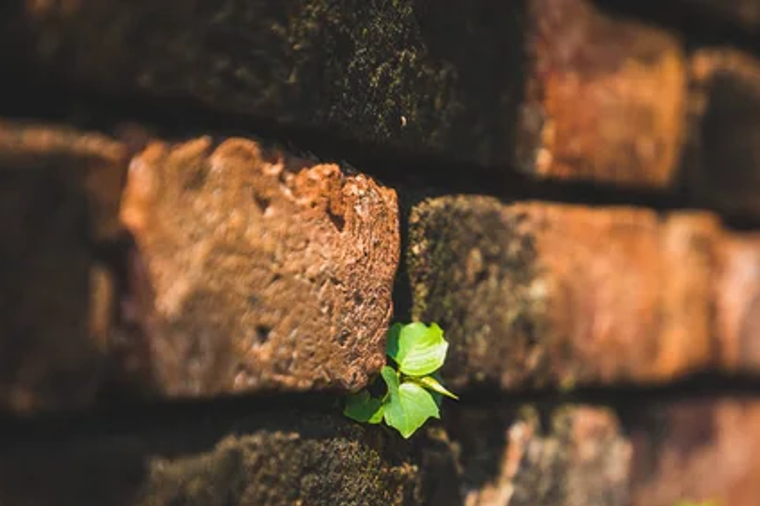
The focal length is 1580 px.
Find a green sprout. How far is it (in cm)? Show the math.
Pixel: (406, 381)
Edges: (380, 422), (437, 325)
Size in the image = sqrt((437 - 380)^2 + (422 - 325)^2) = 113 px
True size: about 4.2 cm
Depth = focal length * true size / size in the image = 1580 * 4.2 / 113 = 58.7 cm
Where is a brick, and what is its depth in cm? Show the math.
Pixel: (561, 289)
Edges: (410, 275), (708, 307)
Size in the image = sqrt((708 - 410)^2 + (307 - 275)^2) = 300 px
True size: about 12.7 cm
Depth = focal length * true size / size in the image = 1580 * 12.7 / 300 = 66.9 cm
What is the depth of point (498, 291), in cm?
63.6
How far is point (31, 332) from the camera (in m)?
0.479
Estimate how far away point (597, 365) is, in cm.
69.6
